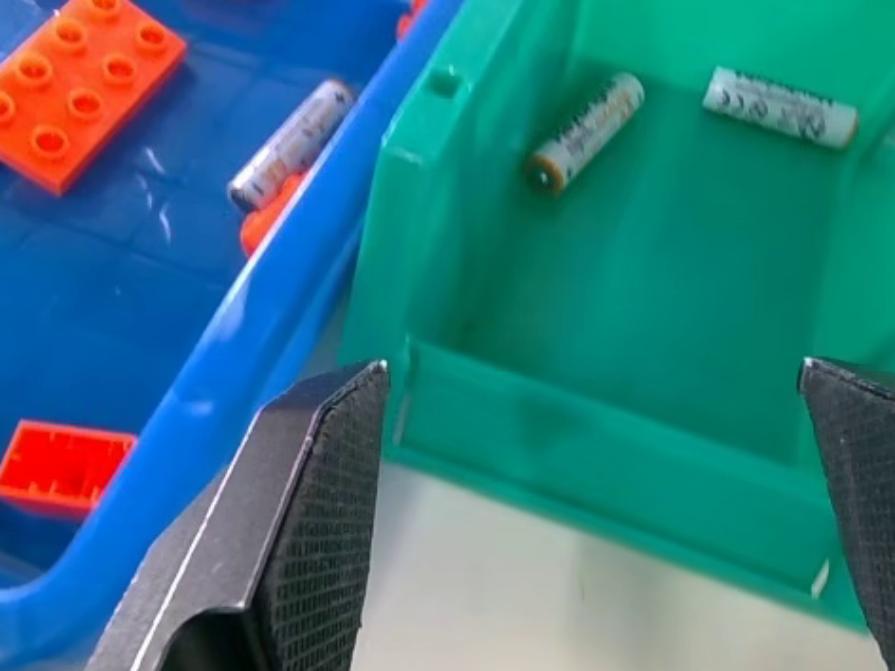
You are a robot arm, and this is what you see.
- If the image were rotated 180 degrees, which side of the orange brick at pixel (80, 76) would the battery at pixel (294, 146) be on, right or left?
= left
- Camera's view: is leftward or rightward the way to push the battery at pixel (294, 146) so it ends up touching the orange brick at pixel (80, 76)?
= leftward
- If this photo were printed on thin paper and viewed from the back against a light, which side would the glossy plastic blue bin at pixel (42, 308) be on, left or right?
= right
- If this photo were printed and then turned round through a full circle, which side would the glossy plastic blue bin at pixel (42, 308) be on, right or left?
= left
